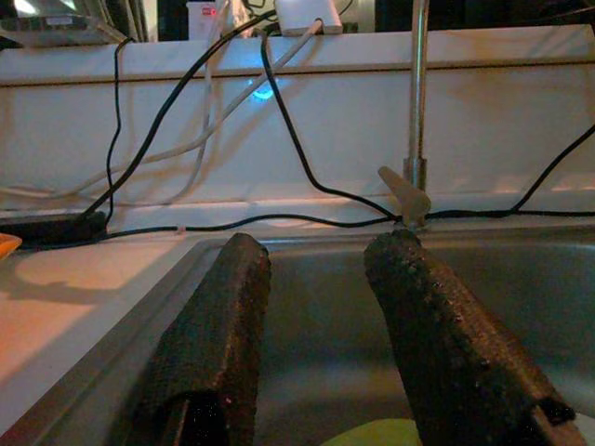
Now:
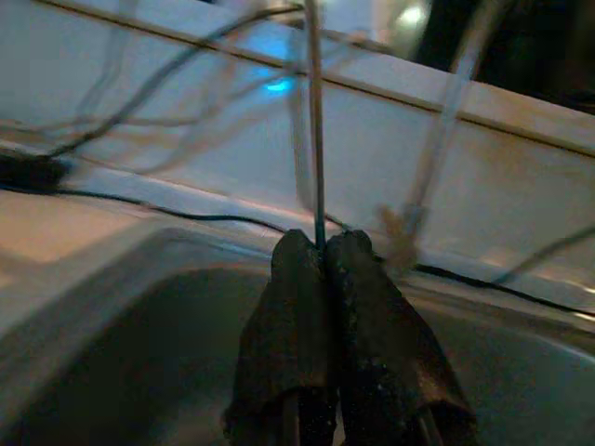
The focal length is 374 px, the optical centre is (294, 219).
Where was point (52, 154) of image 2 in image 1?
[91, 208]
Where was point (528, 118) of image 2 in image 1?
[494, 49]
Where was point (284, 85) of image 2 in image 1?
[269, 88]
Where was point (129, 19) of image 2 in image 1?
[120, 75]
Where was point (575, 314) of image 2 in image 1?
out of view
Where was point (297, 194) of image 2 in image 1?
[308, 181]
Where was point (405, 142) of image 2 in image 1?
[389, 105]
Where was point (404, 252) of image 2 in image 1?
[417, 205]
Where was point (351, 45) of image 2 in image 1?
[315, 35]
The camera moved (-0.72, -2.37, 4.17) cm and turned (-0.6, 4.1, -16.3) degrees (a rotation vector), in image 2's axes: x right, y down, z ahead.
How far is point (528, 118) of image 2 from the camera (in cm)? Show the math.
Same point in image 1: (494, 49)
Lens distortion: small
With the camera's turn undone = (494, 49) rotated by (0.6, -4.1, 16.3) degrees = (500, 108)
Parallax in x = 500 − 528 = -28 px
Pixels from centre = 500 − 294 = 206 px
Depth = (focal length × move right − pixels from centre × move ahead) / parallax = (374 × (-0.72) − 206 × 4.17) / (-28) = (-269.28 − 859.02) / (-28) = -1128.3 / (-28) = 40.3 cm
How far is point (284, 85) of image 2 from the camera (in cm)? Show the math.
Same point in image 1: (269, 88)
Lens distortion: small
With the camera's turn undone = (269, 88) rotated by (0.6, -4.1, 16.3) degrees = (281, 78)
Parallax in y = 78 − 85 = -7 px, too small to triangulate
Depth ≈ 42.0 cm
